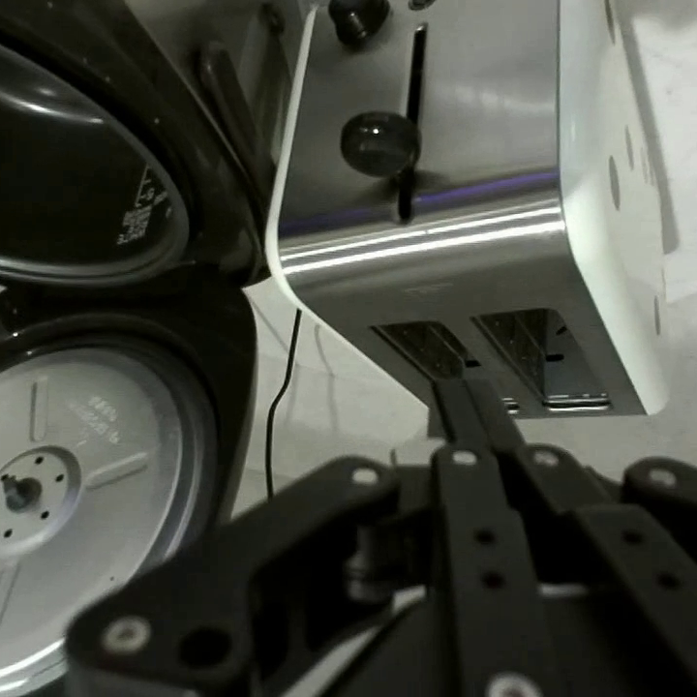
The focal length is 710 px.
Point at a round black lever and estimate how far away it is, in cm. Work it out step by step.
Pixel: (379, 138)
Opposite edges: (341, 144), (420, 144)
Span in the image = 420 - 341 = 79 px
True span ≈ 3.2 cm
Distance from the camera = focal length * true span / span in the image = 710 * 3.2 / 79 = 28.8 cm
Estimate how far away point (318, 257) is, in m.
0.327
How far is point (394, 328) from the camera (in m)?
0.370
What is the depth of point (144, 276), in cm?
38.9
